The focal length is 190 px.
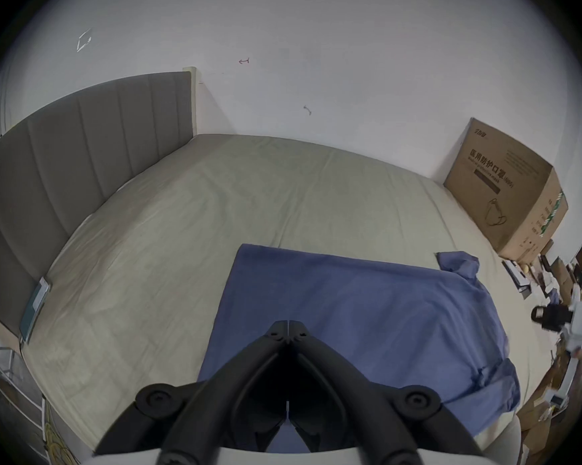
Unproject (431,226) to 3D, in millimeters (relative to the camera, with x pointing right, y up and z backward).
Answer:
(451, 25, -501)

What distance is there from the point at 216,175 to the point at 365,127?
0.762 m

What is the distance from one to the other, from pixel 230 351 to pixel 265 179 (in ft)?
1.477

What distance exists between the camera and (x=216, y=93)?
0.750m

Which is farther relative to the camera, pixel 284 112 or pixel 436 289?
pixel 284 112

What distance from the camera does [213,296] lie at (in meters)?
0.255

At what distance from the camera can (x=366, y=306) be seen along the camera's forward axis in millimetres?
270

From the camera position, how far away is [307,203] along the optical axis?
18.42 inches

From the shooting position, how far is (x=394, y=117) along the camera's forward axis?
30.02 inches

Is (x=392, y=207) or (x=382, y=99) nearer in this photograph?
(x=392, y=207)

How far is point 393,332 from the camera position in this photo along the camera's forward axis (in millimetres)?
242

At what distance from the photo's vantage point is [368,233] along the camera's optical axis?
41.5cm

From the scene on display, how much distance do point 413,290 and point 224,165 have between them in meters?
0.623

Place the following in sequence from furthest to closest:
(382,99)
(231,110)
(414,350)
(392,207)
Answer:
(231,110)
(382,99)
(392,207)
(414,350)

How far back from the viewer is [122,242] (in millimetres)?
291

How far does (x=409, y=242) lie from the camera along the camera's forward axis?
1.375 ft

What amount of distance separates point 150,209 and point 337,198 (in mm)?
491

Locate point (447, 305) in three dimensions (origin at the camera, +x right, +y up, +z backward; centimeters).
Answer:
(32.2, -14.5, -28.2)

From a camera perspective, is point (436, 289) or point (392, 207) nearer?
point (436, 289)

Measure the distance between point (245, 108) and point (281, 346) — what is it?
1022mm

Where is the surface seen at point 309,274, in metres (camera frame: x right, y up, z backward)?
(0.030, -0.069, -0.308)

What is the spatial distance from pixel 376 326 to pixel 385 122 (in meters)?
0.960

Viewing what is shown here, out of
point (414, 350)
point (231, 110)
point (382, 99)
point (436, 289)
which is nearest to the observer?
point (414, 350)
